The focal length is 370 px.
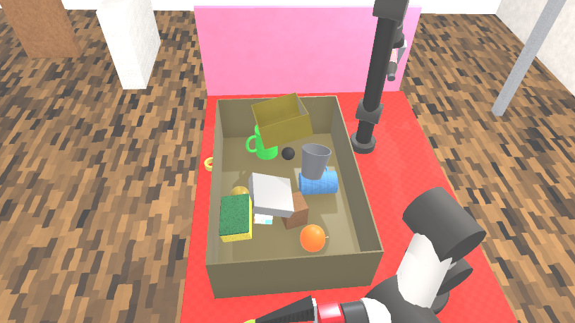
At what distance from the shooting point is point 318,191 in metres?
1.130

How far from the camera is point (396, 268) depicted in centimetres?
99.6

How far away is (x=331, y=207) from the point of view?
113.1cm

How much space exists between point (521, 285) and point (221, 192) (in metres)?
1.550

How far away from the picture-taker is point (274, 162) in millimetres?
1260

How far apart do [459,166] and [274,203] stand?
68.83 inches

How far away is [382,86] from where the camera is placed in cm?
110.8

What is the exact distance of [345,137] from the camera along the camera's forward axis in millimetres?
1141

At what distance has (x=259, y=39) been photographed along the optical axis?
143.3cm

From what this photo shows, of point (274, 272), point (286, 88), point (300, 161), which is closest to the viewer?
point (274, 272)

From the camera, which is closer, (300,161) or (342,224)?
(342,224)

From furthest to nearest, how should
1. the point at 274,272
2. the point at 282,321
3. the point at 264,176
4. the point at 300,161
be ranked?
the point at 300,161 > the point at 264,176 > the point at 274,272 > the point at 282,321

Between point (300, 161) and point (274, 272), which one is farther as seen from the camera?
point (300, 161)

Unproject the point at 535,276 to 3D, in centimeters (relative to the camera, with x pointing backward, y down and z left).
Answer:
(-180.1, 56.8, -122.2)

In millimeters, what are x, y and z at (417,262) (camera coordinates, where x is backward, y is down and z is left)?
(-660, 181, -233)

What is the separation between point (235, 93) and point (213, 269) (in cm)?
94.3

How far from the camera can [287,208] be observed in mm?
984

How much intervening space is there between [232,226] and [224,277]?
0.389ft

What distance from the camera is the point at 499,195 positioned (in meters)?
2.158

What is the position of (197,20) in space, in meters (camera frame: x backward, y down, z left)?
(-1.361, -0.515, 0.326)

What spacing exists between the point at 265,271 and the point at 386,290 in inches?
11.70

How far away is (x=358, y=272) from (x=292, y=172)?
43.4 cm

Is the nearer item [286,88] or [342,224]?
[342,224]
